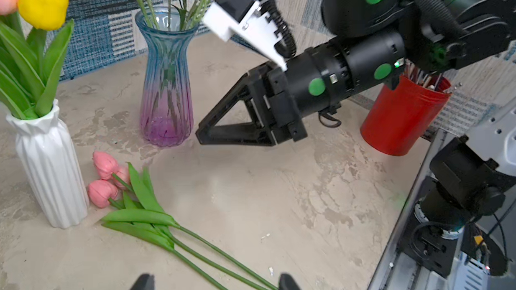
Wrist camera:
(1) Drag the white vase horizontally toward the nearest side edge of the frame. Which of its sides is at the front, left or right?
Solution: left
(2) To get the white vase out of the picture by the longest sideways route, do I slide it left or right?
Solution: right
